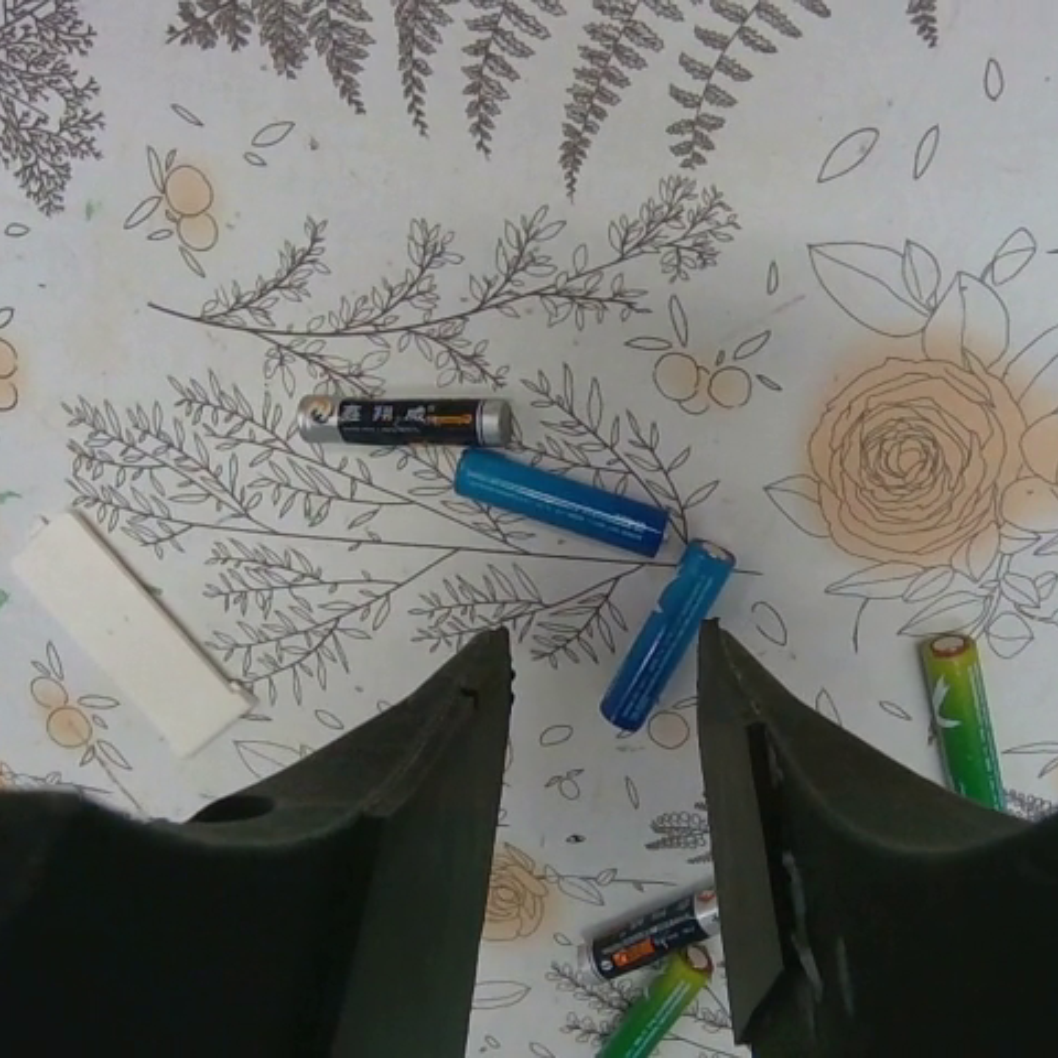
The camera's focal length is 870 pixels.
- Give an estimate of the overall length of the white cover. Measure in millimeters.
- approx. 61 millimetres
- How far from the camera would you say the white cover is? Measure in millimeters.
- approx. 199 millimetres
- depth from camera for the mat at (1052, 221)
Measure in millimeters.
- approx. 152 millimetres
